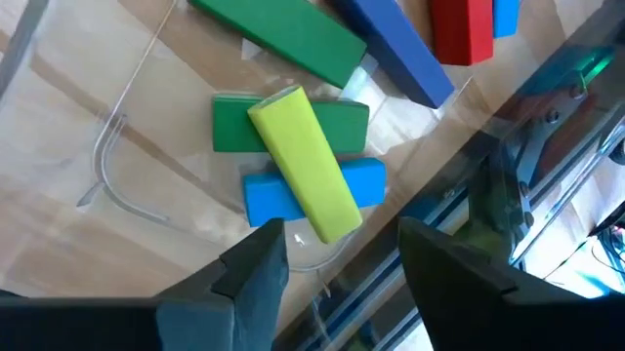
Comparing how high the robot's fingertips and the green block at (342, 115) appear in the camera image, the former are lower.
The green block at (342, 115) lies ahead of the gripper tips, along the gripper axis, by 5.7 cm.
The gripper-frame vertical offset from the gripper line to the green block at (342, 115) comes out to 3.0 cm up.
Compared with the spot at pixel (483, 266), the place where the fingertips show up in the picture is higher.
